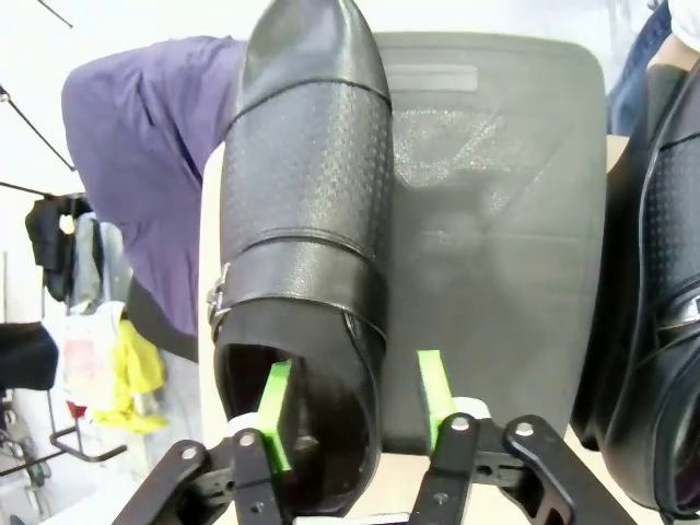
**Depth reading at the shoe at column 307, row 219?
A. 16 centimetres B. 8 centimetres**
A. 16 centimetres

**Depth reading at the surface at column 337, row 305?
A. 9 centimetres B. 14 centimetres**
B. 14 centimetres

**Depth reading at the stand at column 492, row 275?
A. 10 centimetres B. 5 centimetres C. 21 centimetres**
C. 21 centimetres

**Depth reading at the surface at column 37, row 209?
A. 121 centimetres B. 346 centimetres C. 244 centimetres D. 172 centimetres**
A. 121 centimetres

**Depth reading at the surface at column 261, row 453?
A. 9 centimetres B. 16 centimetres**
A. 9 centimetres

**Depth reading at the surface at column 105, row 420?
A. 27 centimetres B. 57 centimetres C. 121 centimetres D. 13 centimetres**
C. 121 centimetres

